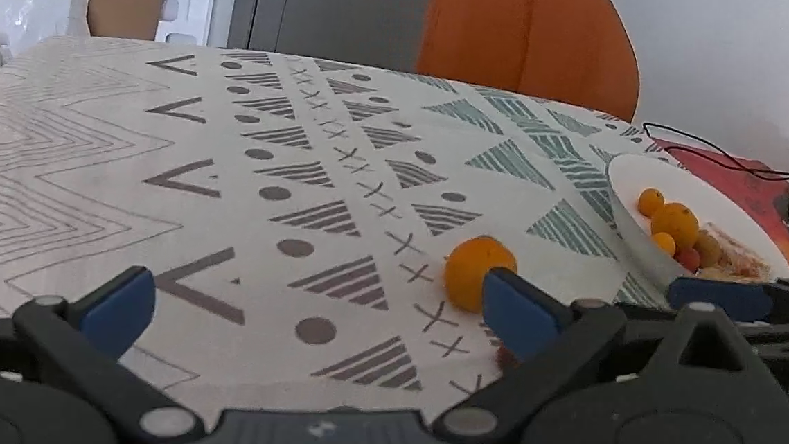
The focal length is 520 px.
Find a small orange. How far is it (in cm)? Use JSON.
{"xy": [473, 257], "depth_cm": 24.5}
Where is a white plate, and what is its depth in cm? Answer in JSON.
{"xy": [627, 172], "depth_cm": 38.1}
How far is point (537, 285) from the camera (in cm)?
27.4
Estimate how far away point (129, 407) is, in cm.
6.1
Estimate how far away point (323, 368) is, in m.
0.20
